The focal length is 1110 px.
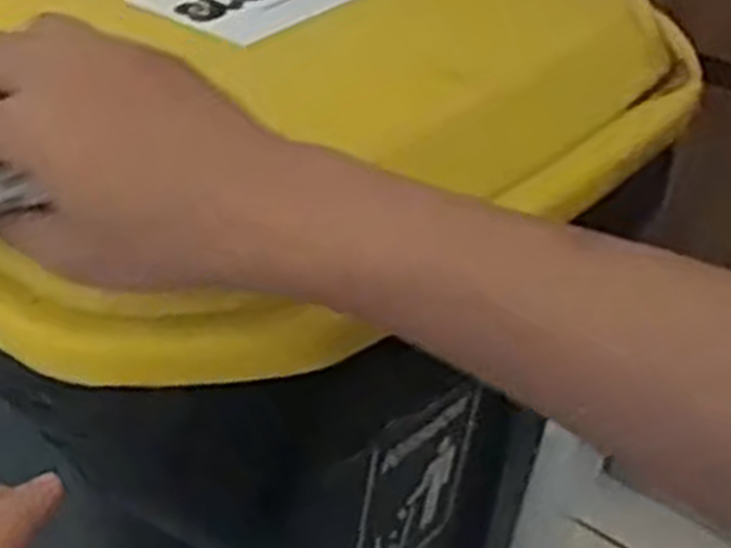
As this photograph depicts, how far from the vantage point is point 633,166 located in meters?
0.521

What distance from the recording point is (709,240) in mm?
978

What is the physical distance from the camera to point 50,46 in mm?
358

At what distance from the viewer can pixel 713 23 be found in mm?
877

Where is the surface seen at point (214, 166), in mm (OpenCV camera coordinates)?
(-48, -33, 346)

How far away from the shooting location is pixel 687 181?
0.962 metres

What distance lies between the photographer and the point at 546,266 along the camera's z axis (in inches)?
13.23

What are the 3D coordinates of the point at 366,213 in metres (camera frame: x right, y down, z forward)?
(-0.002, -0.017, 0.344)

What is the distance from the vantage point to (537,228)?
345 mm

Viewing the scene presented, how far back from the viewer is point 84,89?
1.127ft

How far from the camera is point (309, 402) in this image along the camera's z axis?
1.451ft

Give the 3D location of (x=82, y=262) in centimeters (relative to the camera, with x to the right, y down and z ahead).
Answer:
(-8.9, -0.3, 33.7)
